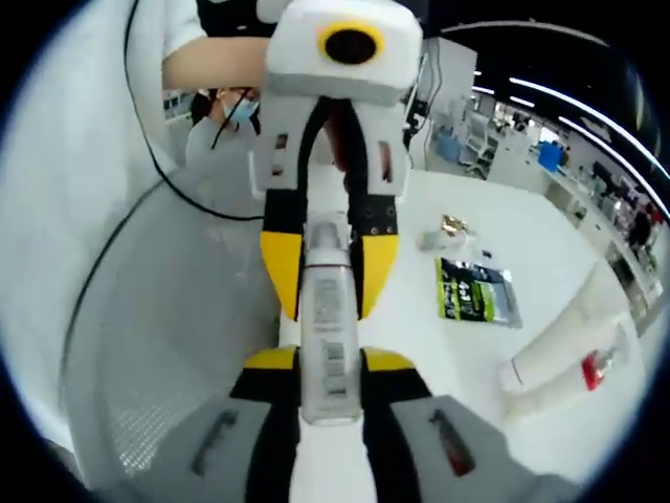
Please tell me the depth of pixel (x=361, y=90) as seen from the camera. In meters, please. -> 0.094 meters
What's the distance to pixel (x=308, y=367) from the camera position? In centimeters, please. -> 8.9 centimeters
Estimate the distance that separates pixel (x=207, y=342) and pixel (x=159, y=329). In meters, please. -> 0.055 meters
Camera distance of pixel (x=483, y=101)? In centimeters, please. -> 341.4 centimeters
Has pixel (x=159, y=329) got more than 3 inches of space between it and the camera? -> yes
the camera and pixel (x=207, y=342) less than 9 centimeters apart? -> no
